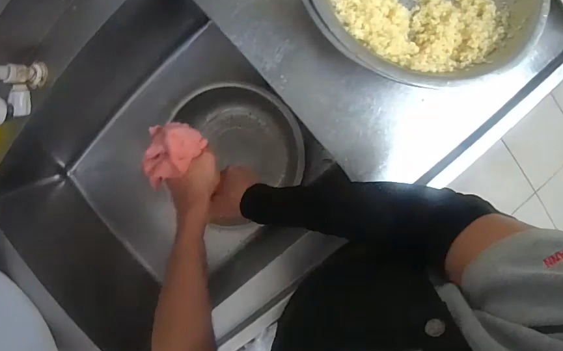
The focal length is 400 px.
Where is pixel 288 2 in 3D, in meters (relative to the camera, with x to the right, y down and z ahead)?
(0.007, -0.273, 0.589)

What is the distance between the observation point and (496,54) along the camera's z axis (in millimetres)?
487

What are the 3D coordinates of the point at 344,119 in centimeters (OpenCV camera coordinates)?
(9.7, -8.6, 60.9)

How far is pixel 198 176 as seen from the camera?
57.7cm

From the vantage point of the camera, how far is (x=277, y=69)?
0.609 m

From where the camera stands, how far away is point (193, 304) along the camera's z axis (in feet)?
1.393

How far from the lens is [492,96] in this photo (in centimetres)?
58.4

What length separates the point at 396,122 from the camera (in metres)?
0.608

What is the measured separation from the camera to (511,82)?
57.9cm

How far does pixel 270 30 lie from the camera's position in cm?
60.0

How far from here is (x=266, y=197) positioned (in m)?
0.566

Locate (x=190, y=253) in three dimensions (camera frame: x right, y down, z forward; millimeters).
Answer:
(-116, 97, 489)
